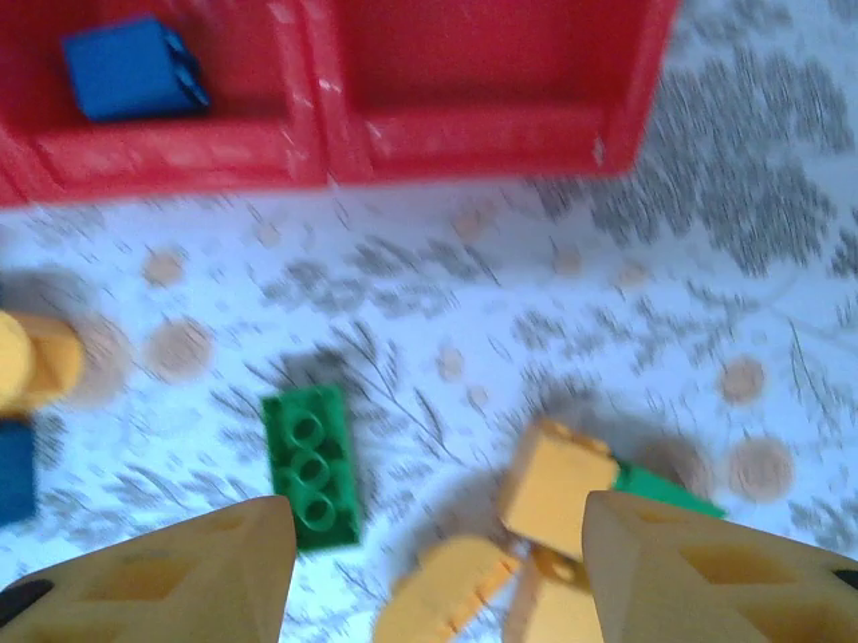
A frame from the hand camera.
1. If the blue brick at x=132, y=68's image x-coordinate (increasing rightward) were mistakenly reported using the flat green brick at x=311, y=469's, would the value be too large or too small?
too large
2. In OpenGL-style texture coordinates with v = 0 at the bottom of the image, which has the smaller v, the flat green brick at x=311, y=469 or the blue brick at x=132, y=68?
the flat green brick
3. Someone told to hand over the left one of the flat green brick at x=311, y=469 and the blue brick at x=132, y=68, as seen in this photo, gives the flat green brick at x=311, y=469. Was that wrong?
yes
